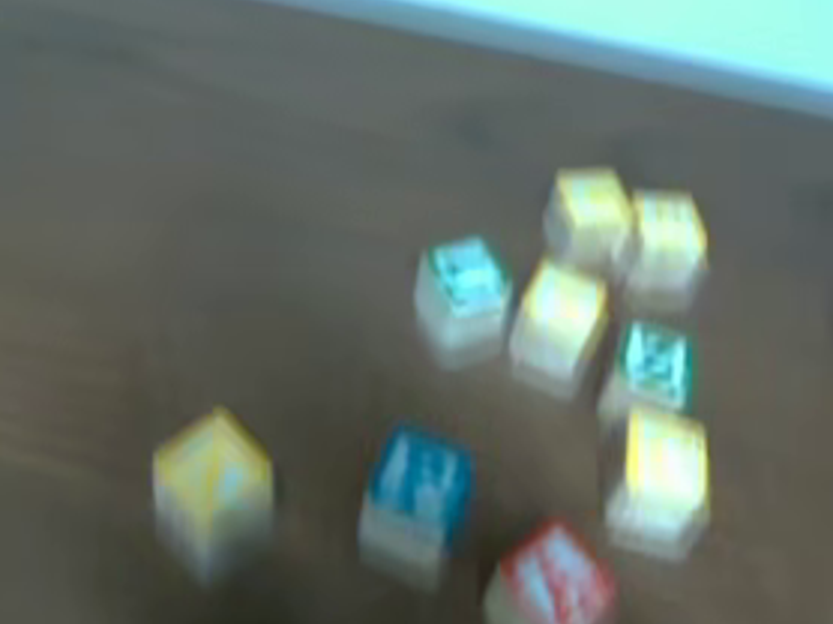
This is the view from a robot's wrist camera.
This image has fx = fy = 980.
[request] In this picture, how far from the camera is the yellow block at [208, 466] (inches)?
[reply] 12.9 in, roughly.
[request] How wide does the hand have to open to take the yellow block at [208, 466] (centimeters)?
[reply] 3.2 cm
